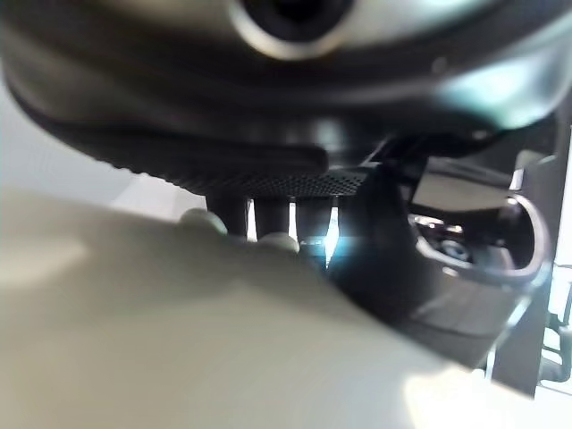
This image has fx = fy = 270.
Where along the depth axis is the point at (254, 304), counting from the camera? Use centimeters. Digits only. 7.1
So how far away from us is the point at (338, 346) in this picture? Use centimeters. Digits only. 6.0
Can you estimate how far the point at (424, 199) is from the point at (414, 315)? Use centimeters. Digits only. 2.9
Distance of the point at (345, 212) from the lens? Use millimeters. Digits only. 77
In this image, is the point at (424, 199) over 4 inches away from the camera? nope
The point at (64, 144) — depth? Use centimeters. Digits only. 6.1
